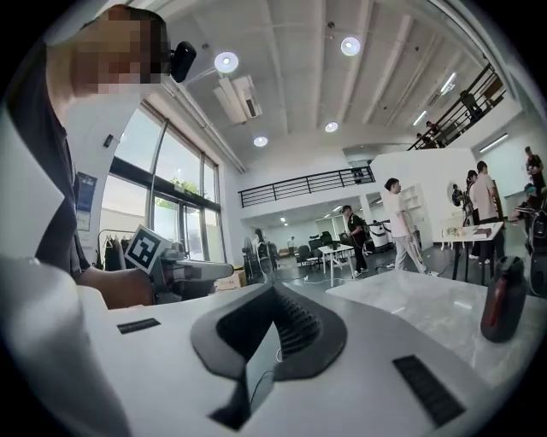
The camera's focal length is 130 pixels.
Question: Range to pixel (311,259)?
[A] 1.26 metres
[B] 2.20 metres
[C] 3.82 metres
Answer: [C] 3.82 metres

Question: Looking at this photo, what's the depth of pixel (249,234)?
[A] 3.89 metres
[B] 1.71 metres
[C] 5.87 metres
[D] 2.58 metres
Answer: [C] 5.87 metres

Question: Could you tell me how far apart pixel (324,205) and pixel (311,259) really are?
[A] 5.14 metres
[B] 2.52 metres
[C] 3.60 metres
[D] 1.76 metres
Answer: [B] 2.52 metres

Question: How far into the scene is pixel (346,179), counting from the camera?
[A] 5.01 metres
[B] 2.59 metres
Answer: [A] 5.01 metres

Question: How far off is pixel (204,270) from whoever took this picture?
[A] 0.37 metres
[B] 0.20 metres
[C] 0.11 metres
[D] 0.67 metres
Answer: [B] 0.20 metres

